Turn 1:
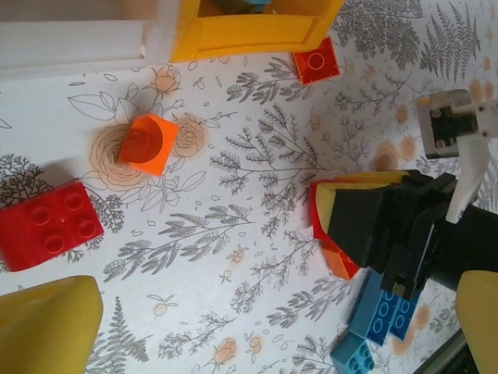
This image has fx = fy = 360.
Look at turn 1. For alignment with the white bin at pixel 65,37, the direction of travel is left.
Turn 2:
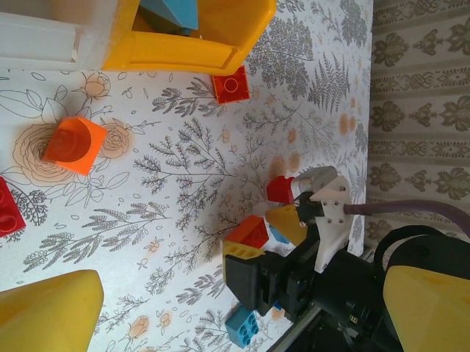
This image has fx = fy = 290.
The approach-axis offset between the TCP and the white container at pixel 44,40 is 8.9 cm.
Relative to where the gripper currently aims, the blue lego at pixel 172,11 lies 4.8 cm left and 9.0 cm up.
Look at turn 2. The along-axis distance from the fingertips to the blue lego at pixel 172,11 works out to 16.2 cm.
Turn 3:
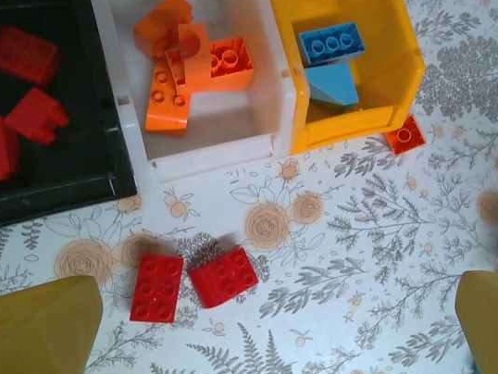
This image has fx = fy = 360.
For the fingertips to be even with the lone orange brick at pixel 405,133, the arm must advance 26.2 cm.
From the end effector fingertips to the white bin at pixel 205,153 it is 18.4 cm.
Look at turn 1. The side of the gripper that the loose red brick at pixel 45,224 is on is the left.
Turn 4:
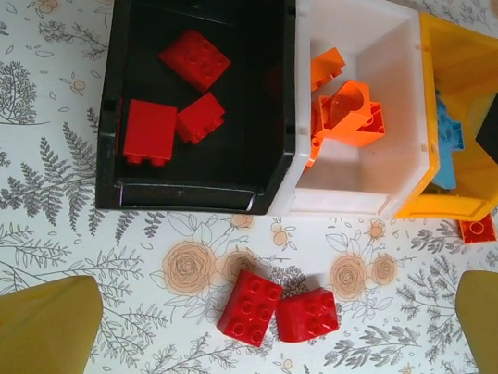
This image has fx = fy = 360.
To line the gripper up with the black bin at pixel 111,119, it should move 9.1 cm left and 0.4 cm up.
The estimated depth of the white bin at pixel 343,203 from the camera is 29.3 cm.
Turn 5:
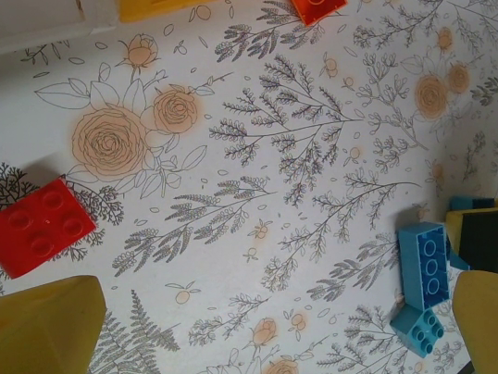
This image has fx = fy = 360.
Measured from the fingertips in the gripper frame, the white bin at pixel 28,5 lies 10.5 cm left, 6.4 cm up and 9.4 cm forward.
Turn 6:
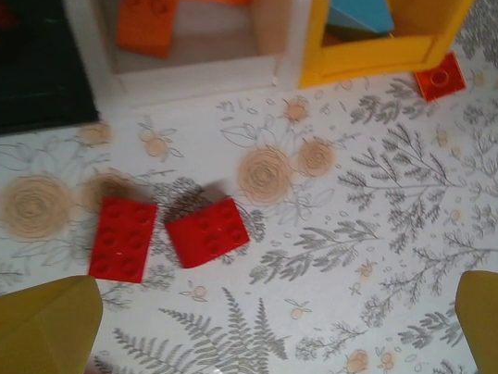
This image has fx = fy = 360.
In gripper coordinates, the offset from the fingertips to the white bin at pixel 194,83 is 4.7 cm left, 1.9 cm up and 13.7 cm forward.
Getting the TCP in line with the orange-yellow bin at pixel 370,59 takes 6.5 cm right and 2.5 cm up.
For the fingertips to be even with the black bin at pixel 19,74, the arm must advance 14.8 cm.
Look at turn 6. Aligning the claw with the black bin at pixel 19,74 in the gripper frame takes 15.6 cm left and 2.3 cm up.
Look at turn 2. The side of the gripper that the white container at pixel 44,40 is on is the left.
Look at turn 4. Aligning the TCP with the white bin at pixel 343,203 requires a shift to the right.
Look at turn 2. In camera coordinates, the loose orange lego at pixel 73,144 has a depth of 17.5 cm.
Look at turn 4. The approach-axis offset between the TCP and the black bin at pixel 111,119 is 11.8 cm.
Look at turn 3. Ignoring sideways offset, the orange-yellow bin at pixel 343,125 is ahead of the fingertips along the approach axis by 22.0 cm.
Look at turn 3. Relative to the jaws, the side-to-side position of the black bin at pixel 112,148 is 10.3 cm left.
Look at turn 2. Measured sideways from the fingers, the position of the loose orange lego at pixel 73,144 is 10.3 cm left.
